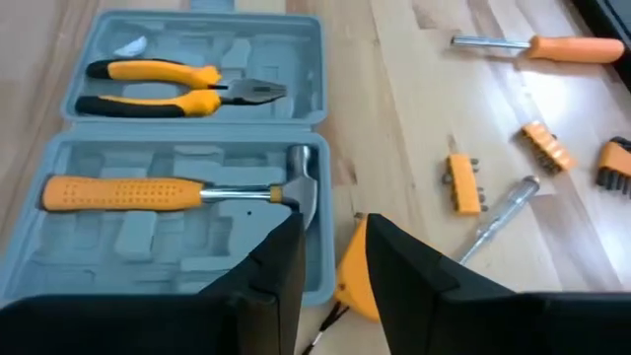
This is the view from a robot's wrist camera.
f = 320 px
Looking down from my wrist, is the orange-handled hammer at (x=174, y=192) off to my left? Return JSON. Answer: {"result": true}
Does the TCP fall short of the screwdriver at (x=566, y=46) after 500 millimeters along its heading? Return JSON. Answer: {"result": false}
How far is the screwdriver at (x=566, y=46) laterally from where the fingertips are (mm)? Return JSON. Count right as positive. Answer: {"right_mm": 240}
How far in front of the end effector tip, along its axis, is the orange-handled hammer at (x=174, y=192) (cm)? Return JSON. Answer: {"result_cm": 10.6}
